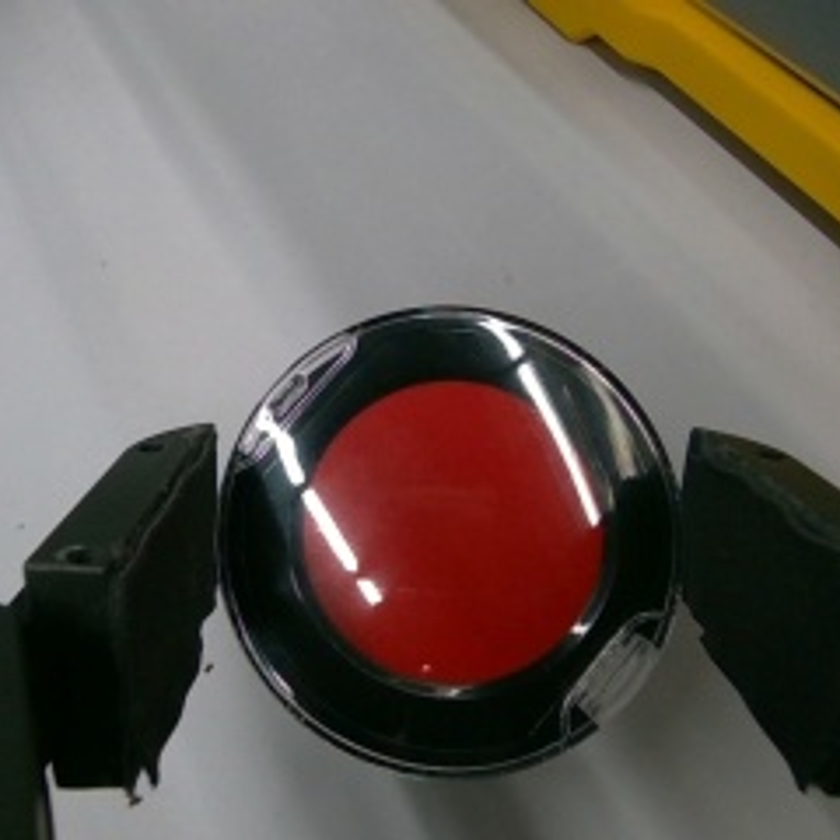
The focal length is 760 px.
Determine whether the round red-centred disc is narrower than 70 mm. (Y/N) Y
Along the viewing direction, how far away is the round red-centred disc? ~85 mm
